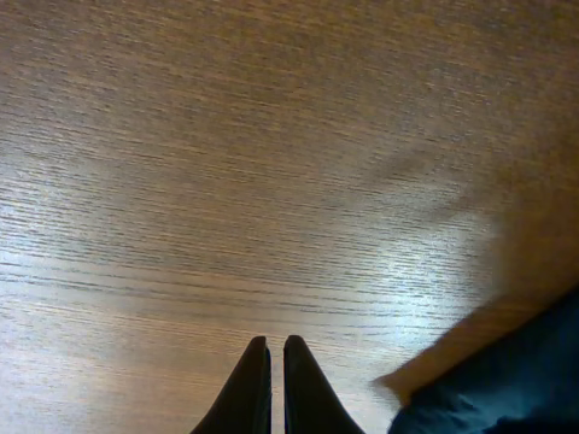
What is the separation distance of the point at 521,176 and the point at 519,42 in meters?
0.055

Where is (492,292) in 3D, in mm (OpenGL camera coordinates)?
(104, -39, -201)

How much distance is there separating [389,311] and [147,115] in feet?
0.496

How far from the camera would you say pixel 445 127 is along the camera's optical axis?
15.1 cm

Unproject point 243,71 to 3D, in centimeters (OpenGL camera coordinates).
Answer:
(-1.6, 5.1, -13.8)

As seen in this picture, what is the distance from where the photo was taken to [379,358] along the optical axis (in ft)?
0.756

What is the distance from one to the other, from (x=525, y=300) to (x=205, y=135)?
0.593 ft

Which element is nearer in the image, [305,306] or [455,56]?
[455,56]

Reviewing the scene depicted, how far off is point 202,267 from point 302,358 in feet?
0.388

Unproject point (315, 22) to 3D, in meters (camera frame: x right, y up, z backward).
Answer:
(0.009, 0.064, -0.129)

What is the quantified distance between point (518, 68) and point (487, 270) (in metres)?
0.097

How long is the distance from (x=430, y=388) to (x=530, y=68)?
191 mm

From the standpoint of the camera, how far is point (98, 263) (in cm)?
18.5

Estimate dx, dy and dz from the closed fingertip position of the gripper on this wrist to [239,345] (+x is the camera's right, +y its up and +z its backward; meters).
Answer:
(-0.026, -0.039, -0.126)

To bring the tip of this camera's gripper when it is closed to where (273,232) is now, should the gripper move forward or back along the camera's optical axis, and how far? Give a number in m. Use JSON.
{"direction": "forward", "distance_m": 0.082}

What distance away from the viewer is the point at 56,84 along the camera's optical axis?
13.8cm

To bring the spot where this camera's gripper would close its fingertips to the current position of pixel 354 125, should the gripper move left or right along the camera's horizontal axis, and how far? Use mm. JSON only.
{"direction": "right", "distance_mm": 27}

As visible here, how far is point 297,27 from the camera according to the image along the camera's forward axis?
0.427 feet

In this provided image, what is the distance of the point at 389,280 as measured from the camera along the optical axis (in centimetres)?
19.5

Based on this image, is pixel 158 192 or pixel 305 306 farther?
pixel 305 306

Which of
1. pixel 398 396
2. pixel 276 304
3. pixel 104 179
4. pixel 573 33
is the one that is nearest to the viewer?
pixel 573 33

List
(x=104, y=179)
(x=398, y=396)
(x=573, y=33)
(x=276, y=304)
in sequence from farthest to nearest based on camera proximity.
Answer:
(x=398, y=396) → (x=276, y=304) → (x=104, y=179) → (x=573, y=33)

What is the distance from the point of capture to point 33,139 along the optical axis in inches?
5.90

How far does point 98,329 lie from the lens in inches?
8.36

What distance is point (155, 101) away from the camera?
5.62 inches

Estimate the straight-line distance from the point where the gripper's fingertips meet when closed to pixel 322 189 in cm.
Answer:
8.5

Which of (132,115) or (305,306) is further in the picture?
(305,306)
